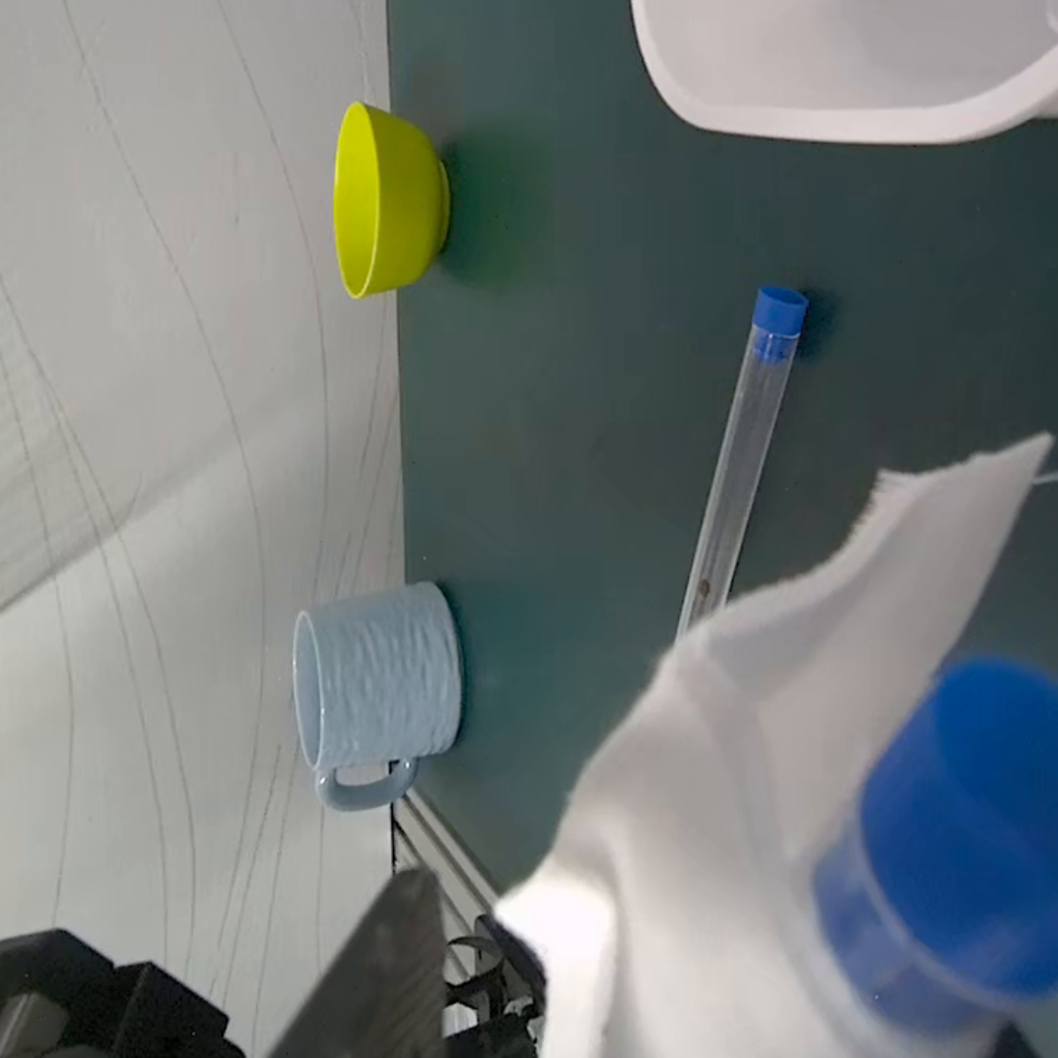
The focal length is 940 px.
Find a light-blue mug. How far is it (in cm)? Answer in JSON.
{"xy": [371, 646], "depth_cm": 55.1}
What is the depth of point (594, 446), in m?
0.419
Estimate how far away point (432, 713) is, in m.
0.559
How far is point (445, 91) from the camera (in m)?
0.578
